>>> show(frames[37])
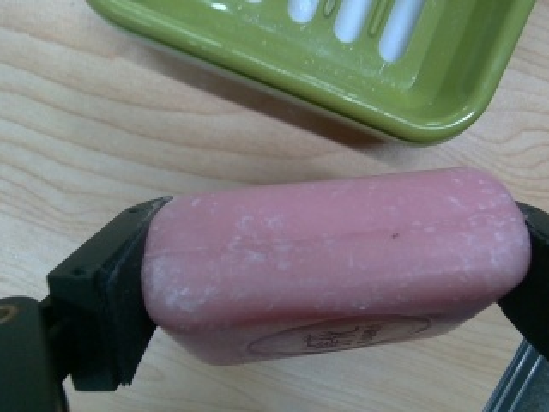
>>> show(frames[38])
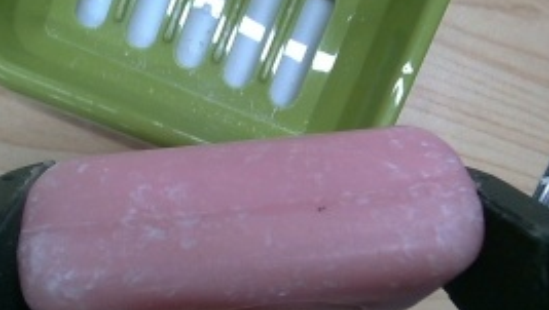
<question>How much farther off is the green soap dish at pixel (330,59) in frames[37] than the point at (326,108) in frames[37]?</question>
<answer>Depth difference is 0.021 m.</answer>
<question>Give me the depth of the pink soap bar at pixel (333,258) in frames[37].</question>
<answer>0.065 m, roughly.</answer>
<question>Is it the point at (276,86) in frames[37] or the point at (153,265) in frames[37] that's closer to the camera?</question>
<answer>The point at (153,265) in frames[37], it seems.</answer>
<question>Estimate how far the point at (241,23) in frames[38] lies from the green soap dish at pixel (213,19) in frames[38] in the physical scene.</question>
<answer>That's roughly 0.010 m.</answer>
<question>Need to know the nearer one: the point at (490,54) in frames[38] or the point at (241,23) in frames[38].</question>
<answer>The point at (241,23) in frames[38].</answer>
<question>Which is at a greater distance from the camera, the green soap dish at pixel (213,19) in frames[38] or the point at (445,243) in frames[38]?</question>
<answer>The green soap dish at pixel (213,19) in frames[38] is more distant.</answer>
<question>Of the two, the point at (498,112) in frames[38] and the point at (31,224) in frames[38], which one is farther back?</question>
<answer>The point at (498,112) in frames[38] is more distant.</answer>
